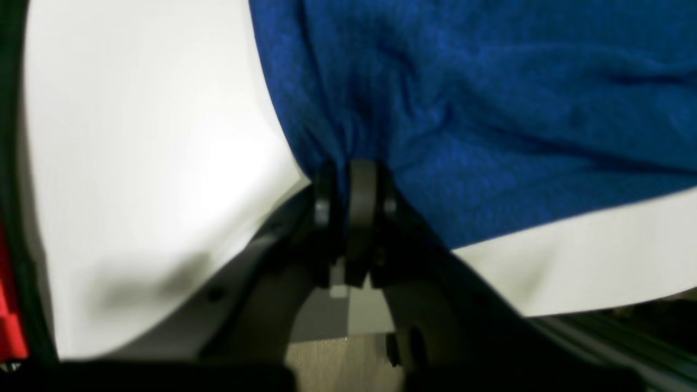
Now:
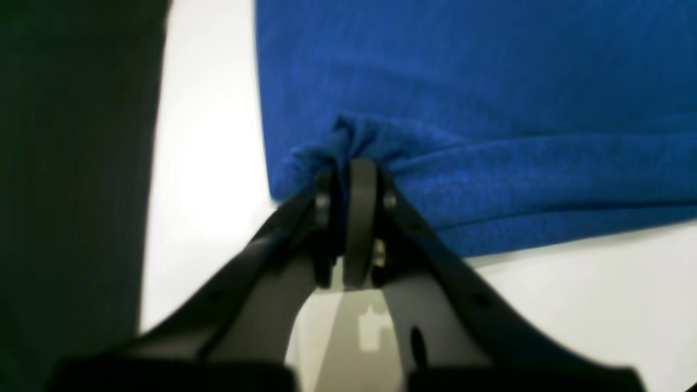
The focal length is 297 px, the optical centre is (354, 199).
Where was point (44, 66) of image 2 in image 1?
out of view
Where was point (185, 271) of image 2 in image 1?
[64, 31]
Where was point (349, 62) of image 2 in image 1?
out of view
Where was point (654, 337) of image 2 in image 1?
out of view
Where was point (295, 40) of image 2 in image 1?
out of view
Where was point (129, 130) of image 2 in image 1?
out of view
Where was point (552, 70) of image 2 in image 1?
out of view
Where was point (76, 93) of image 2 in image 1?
out of view
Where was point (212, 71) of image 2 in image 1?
out of view
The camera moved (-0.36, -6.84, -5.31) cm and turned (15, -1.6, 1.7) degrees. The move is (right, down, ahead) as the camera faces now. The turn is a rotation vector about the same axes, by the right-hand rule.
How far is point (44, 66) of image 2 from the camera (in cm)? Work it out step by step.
Same point in image 1: out of view, so can't triangulate
Depth: about 18.0 cm
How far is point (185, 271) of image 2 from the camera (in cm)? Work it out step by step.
Same point in image 1: (64, 31)
Lens distortion: too large to triangulate
Depth: about 16.8 cm
